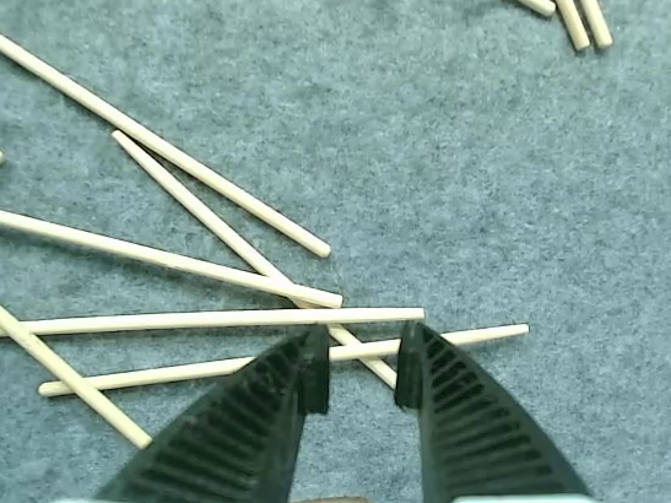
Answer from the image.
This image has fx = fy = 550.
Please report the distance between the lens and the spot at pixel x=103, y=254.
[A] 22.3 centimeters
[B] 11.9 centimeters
A
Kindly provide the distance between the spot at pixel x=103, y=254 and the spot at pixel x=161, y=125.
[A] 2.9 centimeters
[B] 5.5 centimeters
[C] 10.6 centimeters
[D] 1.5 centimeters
B
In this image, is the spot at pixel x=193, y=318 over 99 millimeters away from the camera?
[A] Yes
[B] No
A
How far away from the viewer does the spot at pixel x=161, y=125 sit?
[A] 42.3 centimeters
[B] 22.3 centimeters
B
